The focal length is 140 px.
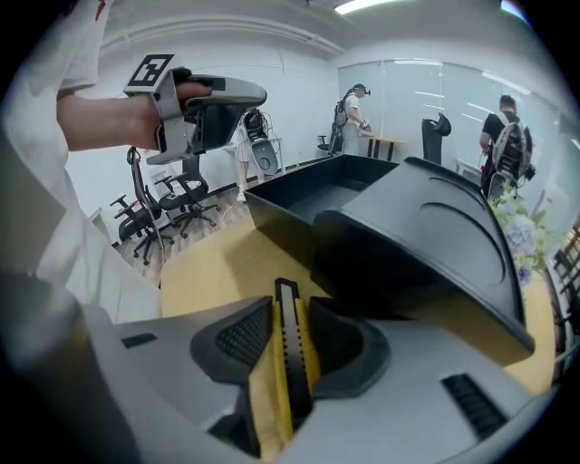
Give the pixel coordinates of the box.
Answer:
(277, 223)

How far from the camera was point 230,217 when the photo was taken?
161.7cm

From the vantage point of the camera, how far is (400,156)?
2.040m

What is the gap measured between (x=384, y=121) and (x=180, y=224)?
12.740ft

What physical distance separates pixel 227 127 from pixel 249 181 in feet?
8.529

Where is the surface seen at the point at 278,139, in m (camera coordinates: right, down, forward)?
(-0.171, -1.403, 1.890)

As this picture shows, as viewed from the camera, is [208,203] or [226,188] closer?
[208,203]

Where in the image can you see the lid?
(436, 244)

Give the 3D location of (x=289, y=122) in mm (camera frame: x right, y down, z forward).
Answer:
(-3, -2129, 2318)

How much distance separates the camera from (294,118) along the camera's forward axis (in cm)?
230.6

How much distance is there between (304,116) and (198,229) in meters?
2.876

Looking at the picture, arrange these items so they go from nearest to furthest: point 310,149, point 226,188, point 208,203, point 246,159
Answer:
point 246,159
point 208,203
point 226,188
point 310,149

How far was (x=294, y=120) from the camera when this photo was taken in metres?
2.321

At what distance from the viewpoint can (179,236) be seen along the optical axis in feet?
4.647

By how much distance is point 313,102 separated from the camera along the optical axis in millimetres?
2248

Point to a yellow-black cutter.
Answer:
(291, 368)

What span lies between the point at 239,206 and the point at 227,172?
88.4 cm

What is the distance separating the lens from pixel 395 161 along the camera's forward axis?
216.3 cm

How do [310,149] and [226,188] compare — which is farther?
[310,149]

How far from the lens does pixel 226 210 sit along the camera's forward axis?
5.742ft
